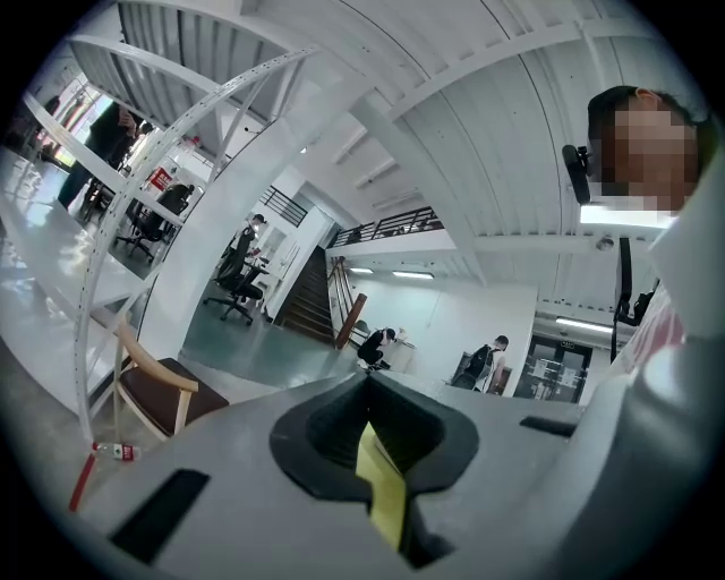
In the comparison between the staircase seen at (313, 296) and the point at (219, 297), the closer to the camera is the point at (219, 297).
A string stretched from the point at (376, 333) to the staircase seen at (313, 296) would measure 1.89 m.
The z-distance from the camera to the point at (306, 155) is 5.84 m.
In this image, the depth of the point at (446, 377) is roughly 2.81 m.
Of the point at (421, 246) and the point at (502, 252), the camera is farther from the point at (421, 246).
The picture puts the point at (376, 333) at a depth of 3.11 m.
